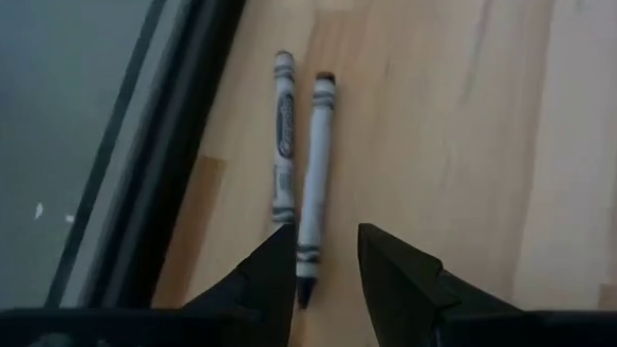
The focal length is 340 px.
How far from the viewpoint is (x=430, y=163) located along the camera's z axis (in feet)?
0.405

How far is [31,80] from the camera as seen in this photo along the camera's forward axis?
208mm

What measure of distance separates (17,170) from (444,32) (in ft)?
0.769

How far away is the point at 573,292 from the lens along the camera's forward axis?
0.102m

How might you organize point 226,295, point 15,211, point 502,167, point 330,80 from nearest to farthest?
point 226,295 → point 502,167 → point 330,80 → point 15,211

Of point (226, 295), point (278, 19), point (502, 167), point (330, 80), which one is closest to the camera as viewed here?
point (226, 295)

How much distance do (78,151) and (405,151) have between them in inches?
6.60

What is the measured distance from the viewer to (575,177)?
109mm

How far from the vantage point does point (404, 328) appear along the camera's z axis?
0.235 ft

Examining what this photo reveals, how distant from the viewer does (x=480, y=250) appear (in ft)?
0.368

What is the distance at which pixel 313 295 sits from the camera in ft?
0.408

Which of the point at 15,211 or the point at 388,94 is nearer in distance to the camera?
the point at 388,94

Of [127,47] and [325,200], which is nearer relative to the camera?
[325,200]

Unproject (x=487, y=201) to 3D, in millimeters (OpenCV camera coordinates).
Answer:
(60, 9, 115)

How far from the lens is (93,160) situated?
17.6 centimetres

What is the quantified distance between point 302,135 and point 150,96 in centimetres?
6.7

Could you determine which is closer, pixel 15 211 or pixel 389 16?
pixel 389 16

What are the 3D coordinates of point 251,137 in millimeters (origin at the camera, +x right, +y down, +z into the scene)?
(-24, -16, 148)

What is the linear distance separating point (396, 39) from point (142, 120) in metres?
0.110

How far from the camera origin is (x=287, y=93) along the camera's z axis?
0.461ft

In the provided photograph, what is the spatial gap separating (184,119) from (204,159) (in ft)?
0.063

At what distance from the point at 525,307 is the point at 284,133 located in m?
0.100

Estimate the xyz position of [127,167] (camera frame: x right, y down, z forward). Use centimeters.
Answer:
(-7.4, -0.2, 13.8)
